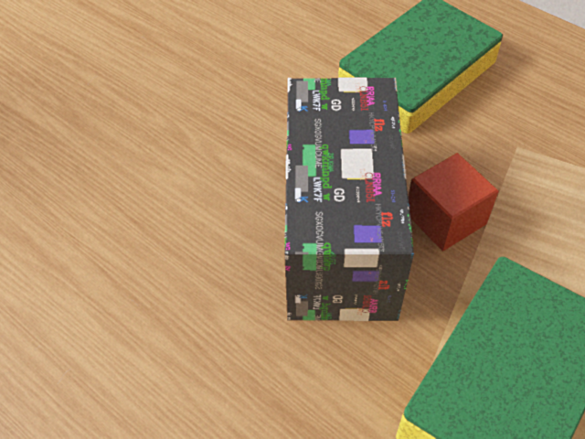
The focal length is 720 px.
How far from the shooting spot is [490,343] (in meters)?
0.355

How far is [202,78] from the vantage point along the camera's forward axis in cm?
52.2

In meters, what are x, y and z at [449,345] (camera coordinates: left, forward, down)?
(-0.077, 0.355, 0.062)

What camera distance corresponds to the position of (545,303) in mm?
368

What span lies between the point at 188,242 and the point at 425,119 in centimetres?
18.2

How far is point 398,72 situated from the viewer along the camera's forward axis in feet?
1.587

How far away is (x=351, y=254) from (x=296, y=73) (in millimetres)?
214

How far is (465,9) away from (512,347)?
0.308m

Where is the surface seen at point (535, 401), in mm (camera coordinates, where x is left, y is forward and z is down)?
(-113, 338, 85)

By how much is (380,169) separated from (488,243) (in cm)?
10.0

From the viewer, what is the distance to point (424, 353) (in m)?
0.395

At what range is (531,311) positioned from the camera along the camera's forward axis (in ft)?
1.197

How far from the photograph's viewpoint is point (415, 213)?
437 mm

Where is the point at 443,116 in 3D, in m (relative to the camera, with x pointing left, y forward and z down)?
(-0.104, 0.496, -0.071)

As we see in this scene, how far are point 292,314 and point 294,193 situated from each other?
0.073m

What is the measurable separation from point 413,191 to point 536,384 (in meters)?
0.133

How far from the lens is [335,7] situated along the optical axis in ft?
1.855

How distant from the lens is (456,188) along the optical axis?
41.5 cm
